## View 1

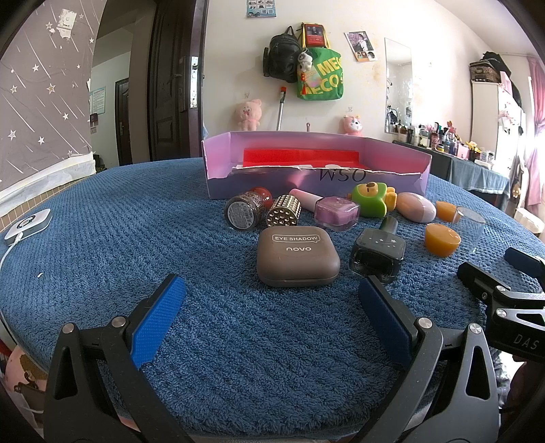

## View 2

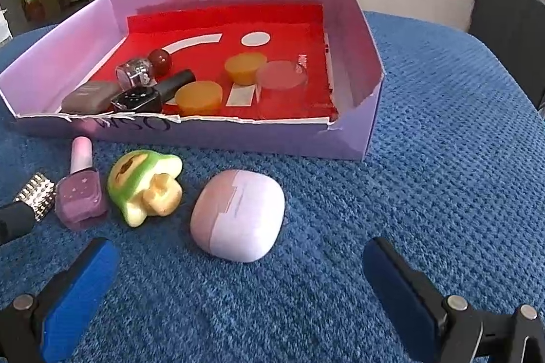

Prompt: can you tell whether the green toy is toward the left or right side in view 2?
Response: left

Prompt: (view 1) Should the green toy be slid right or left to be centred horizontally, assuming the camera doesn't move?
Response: left

